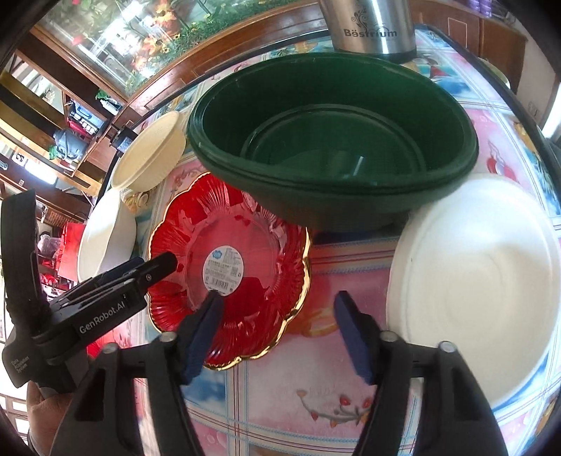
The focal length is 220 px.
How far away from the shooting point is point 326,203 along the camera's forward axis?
0.063 m

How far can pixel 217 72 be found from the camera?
320 millimetres

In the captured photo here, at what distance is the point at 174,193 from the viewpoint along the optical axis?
23.5 cm

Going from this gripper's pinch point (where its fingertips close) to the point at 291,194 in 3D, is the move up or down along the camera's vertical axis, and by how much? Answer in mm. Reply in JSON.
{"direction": "up", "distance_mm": 49}

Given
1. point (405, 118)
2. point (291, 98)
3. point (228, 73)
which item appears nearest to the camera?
point (405, 118)

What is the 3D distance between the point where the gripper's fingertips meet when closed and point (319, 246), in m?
0.044

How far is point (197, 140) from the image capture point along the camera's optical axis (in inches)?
3.27

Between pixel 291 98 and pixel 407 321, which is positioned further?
pixel 291 98

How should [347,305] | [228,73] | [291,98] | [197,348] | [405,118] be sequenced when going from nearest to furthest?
[197,348], [347,305], [405,118], [291,98], [228,73]

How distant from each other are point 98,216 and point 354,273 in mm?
354

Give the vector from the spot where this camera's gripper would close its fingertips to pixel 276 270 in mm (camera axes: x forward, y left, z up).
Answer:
(23, 2, 13)

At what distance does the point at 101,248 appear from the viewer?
0.255 m

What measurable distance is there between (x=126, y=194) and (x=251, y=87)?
306mm

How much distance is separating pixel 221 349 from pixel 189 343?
6.4 centimetres

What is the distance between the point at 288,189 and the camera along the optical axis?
0.064m

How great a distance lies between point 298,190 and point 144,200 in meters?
0.287

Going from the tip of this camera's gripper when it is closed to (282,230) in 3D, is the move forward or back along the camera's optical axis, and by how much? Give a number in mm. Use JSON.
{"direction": "forward", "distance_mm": 30}

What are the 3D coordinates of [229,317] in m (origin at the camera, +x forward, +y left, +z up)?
(0.153, 0.037, -0.060)

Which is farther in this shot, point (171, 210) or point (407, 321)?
point (171, 210)

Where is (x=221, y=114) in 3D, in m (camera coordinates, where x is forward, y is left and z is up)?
(0.124, 0.038, 0.082)

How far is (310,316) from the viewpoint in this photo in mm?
134

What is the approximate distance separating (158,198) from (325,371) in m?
0.269

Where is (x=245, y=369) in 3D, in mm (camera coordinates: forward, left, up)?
(138, 24, -98)

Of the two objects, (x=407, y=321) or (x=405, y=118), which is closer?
(x=407, y=321)

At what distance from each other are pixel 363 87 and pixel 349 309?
16.8 centimetres

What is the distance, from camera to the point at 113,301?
0.281 feet

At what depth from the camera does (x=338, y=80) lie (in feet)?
0.461
